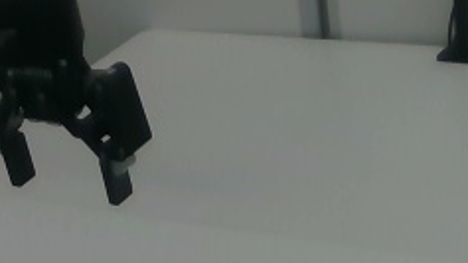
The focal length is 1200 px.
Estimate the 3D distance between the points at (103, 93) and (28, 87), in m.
0.07
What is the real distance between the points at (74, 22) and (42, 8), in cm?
3.0
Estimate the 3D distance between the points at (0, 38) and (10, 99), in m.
0.06
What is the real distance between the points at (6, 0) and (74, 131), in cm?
9.9
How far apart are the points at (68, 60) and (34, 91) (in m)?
0.04
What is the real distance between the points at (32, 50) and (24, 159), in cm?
13.3
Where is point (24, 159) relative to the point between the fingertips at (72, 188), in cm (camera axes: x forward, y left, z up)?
1.3, 3.8, 2.4
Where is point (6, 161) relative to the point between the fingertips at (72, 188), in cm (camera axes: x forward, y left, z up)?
0.0, 4.8, 2.1
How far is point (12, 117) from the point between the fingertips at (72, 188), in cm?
6.7
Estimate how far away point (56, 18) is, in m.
0.79
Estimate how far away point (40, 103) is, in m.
0.83
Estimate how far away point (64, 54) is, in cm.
80.2
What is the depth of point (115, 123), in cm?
81.2
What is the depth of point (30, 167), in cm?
91.2
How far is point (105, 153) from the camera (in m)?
0.83
